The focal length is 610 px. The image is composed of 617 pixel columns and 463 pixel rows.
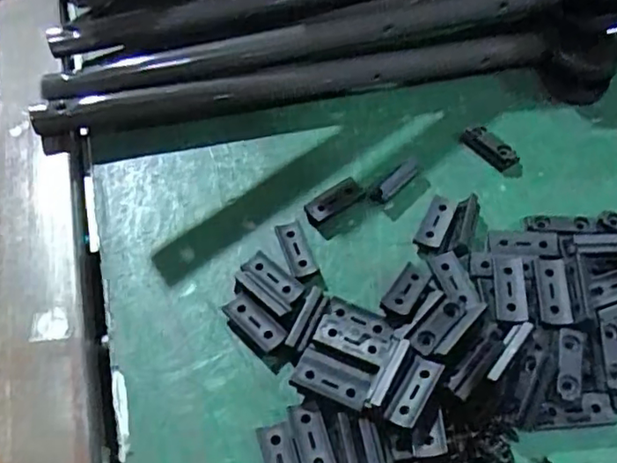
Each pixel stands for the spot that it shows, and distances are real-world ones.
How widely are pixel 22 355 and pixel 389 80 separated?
0.28 meters

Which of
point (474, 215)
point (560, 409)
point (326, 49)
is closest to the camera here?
point (560, 409)

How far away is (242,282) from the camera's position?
30.7 centimetres

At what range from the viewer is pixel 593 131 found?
1.248 feet

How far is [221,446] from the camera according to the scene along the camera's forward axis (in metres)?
0.27

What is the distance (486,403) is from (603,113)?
0.22 meters

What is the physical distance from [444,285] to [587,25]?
0.690ft

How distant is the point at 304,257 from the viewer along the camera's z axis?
32.3 cm

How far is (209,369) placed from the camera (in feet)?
0.97

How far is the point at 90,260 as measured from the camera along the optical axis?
1.111ft

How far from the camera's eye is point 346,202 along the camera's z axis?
34.7cm

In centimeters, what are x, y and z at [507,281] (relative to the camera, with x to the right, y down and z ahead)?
(9.8, 2.5, 30.1)

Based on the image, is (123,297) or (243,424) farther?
(123,297)

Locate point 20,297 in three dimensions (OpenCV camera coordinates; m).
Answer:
(-0.148, 0.034, 0.309)

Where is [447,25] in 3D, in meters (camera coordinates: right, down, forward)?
(0.092, -0.136, 0.408)

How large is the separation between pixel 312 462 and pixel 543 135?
24.5cm

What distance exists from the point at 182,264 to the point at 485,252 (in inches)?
6.34

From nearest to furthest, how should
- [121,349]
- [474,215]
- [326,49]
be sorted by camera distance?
1. [121,349]
2. [474,215]
3. [326,49]

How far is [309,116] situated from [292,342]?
0.554ft

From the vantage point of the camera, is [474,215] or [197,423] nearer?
[197,423]

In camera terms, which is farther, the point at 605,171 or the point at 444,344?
the point at 605,171

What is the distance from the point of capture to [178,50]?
1.226 feet

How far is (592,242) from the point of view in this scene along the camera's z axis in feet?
1.02
